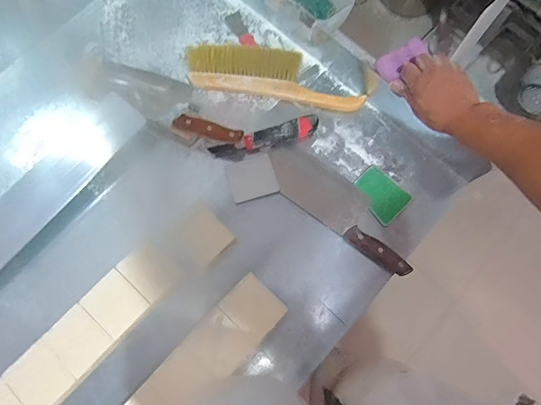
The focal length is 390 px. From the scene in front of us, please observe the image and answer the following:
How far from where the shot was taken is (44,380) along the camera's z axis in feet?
1.980

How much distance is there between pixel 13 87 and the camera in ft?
2.541

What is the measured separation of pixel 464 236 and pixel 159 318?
128.1cm

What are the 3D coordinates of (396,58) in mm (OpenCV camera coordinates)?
(215, -246, 664)

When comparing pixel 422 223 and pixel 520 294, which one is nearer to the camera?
pixel 422 223

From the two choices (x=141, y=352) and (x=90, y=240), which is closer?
(x=141, y=352)

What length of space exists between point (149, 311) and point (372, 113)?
0.551 metres

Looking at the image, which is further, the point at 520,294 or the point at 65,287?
the point at 520,294

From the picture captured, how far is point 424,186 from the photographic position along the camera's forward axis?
0.739 m

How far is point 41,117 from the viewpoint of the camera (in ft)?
2.458

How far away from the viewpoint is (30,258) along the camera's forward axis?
0.671 meters

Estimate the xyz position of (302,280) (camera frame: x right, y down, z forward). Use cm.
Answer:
(5.5, 13.6, 67.7)

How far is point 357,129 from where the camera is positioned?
2.485ft

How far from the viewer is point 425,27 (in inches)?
79.10

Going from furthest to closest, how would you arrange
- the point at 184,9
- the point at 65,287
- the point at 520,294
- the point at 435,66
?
the point at 520,294 → the point at 184,9 → the point at 65,287 → the point at 435,66

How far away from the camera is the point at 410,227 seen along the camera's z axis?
70.4cm

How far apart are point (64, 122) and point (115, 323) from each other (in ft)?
1.276

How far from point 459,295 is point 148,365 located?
52.64 inches

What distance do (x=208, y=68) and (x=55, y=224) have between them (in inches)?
15.84

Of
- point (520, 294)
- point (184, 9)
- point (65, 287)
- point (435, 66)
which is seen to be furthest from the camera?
point (520, 294)

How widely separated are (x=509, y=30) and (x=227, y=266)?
5.985ft

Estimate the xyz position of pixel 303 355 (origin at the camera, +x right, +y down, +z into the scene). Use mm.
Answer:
(55, 255, 648)

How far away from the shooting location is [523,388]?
1473mm
